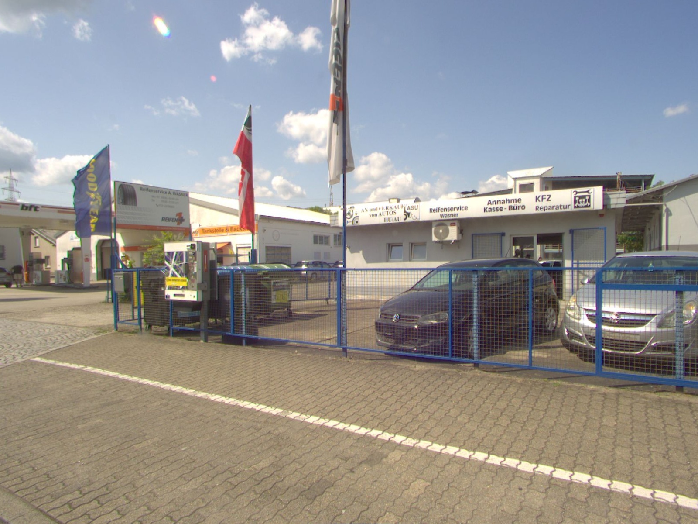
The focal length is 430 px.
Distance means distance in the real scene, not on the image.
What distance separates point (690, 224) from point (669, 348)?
2837cm

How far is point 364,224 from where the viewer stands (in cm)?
1614

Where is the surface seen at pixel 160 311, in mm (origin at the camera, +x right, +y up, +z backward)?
(-3838, -961, -8831)

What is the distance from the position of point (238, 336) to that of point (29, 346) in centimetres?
391

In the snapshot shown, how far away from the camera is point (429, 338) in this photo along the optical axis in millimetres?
5991

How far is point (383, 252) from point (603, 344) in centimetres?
1219

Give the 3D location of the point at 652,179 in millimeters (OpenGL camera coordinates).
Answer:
(47381, 12354, -65729)

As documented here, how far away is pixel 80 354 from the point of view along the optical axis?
7.17 metres

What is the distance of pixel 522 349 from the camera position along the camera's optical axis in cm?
660

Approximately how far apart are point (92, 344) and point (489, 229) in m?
11.6

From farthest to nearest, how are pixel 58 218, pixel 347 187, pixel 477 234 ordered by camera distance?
pixel 58 218 → pixel 477 234 → pixel 347 187

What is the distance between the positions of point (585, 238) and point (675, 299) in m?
8.39

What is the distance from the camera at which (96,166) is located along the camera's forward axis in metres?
17.4

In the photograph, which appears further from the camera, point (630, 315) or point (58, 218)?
point (58, 218)

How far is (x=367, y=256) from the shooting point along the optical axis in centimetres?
1692

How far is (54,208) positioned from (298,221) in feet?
51.0

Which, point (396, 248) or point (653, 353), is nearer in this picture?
point (653, 353)

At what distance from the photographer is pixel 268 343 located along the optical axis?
8.06 metres

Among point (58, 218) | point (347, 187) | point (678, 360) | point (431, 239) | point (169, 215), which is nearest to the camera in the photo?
point (678, 360)

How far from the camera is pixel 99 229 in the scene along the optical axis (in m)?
17.3

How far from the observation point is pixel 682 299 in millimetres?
4151

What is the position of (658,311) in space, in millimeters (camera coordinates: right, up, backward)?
(3668, -571, -4977)

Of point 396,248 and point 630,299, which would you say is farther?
point 396,248
